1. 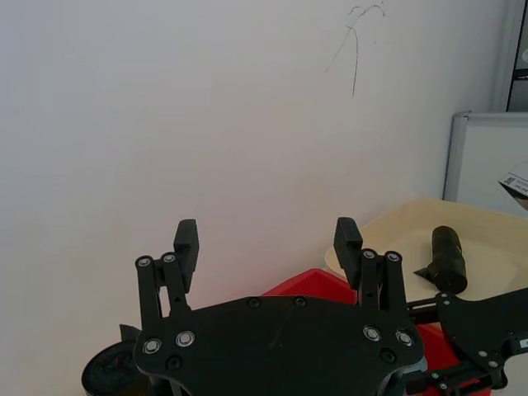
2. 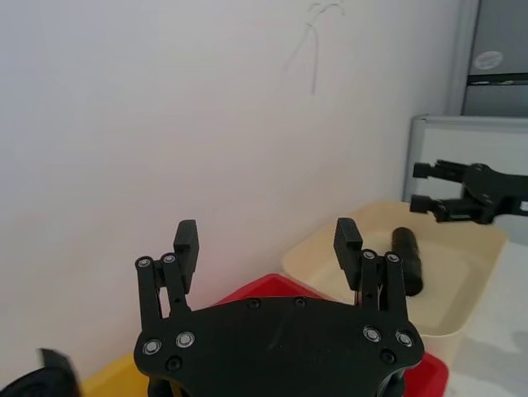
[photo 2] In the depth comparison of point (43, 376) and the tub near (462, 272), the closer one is point (43, 376).
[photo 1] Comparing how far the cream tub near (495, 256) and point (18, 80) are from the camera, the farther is the cream tub near (495, 256).
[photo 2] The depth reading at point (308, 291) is 42.5 cm.
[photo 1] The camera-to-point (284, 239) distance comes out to 55.0 cm.
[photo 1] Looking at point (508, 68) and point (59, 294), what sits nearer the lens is point (59, 294).
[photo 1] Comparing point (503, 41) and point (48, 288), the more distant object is point (503, 41).
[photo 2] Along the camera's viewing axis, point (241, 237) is 52.6 cm out.
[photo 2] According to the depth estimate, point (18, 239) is 31.4 cm from the camera.
